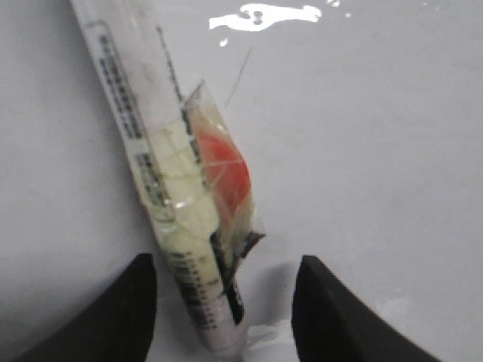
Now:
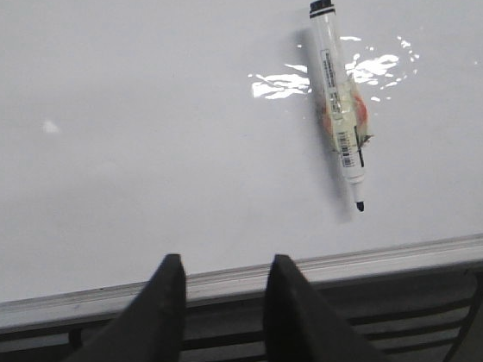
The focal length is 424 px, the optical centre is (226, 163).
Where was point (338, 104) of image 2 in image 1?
[159, 185]
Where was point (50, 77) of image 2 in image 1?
out of view
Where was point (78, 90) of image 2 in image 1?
out of view
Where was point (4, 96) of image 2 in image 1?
out of view
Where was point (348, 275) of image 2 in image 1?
out of view
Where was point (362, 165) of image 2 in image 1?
[238, 320]
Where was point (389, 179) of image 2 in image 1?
hidden
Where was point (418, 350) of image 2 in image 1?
out of view
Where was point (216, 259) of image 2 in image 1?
out of view
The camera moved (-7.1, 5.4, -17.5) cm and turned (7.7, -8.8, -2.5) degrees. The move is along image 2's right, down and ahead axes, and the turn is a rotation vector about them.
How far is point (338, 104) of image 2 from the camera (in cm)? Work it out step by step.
Same point in image 1: (159, 185)
Lens distortion: small
With the camera's turn undone = (159, 185) rotated by (-7.7, 8.8, 2.5) degrees = (222, 241)
Shift in y = 241 - 104 = 137 px
Pixels from centre = 241 - 163 = 78 px
Depth = (focal length · move down - pixels from centre · move ahead) / shift = (424 · 5.4 - 78 · (-17.5)) / 137 = (2289.6 - (-1365)) / 137 = 3654.6 / 137 = 26.7 cm
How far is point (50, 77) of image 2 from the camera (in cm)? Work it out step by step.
Same point in image 1: out of view, so can't triangulate
Depth ≈ 28.2 cm
